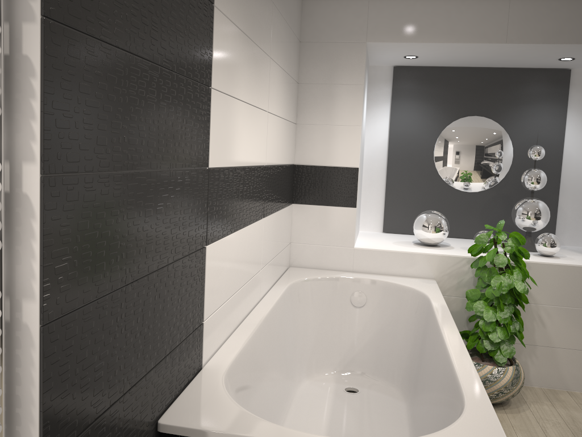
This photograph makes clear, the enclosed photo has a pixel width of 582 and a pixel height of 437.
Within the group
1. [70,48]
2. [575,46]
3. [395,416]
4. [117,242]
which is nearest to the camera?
[70,48]

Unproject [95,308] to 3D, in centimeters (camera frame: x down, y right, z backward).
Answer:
(23, -43, -111)

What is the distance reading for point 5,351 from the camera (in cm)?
95

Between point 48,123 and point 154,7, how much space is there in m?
0.53

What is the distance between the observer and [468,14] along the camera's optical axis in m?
3.26

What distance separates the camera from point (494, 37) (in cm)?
325

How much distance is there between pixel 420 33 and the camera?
332 cm

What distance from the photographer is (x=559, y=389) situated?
335cm

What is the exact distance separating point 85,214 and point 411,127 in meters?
3.49

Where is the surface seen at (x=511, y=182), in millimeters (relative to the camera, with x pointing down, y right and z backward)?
(-158, 1785, -4072)

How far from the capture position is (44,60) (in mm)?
893

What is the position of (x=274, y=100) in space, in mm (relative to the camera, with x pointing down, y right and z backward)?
(-557, -89, -2781)

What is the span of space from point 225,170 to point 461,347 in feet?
4.13

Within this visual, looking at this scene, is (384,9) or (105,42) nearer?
(105,42)

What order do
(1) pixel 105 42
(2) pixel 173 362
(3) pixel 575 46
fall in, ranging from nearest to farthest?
(1) pixel 105 42, (2) pixel 173 362, (3) pixel 575 46

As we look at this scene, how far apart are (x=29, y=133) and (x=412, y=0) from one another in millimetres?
2977

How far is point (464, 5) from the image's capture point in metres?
3.26

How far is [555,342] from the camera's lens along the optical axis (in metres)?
3.33

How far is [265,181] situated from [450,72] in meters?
2.22

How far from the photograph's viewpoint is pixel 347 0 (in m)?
3.39

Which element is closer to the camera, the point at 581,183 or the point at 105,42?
the point at 105,42

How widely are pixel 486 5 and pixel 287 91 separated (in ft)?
4.60

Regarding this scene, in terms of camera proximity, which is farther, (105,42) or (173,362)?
(173,362)
